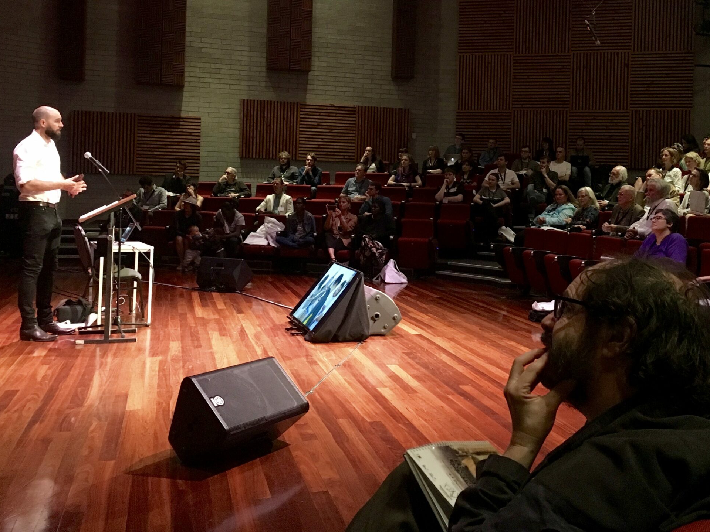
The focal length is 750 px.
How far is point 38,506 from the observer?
2239mm

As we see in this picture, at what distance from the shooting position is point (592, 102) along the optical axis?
11.7 meters

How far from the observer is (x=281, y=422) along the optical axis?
9.28ft

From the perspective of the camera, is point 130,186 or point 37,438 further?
point 130,186

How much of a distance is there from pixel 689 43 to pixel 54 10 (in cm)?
958

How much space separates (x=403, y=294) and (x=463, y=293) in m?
0.67

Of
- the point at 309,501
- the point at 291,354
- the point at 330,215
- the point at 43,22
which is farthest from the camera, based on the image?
the point at 43,22

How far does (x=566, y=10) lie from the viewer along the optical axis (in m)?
11.7

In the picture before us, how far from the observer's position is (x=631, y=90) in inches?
453

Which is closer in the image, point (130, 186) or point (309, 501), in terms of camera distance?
point (309, 501)

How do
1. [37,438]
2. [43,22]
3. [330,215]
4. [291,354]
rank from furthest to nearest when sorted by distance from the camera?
[43,22] → [330,215] → [291,354] → [37,438]

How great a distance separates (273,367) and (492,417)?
100cm

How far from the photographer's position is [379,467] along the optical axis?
2.61m

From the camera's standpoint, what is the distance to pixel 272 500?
232 centimetres

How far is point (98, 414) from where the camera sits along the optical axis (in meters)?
3.21

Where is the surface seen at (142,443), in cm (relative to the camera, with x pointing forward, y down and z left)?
(285, 67, 80)

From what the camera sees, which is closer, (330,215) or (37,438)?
(37,438)

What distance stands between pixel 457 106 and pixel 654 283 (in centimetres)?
1177

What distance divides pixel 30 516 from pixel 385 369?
2304mm

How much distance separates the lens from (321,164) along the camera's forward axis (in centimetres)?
1239

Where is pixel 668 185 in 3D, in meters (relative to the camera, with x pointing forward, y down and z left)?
(5.77, -0.64, -2.47)

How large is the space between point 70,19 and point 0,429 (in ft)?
32.3

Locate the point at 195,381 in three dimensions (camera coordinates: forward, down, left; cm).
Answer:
(253, 39, 53)
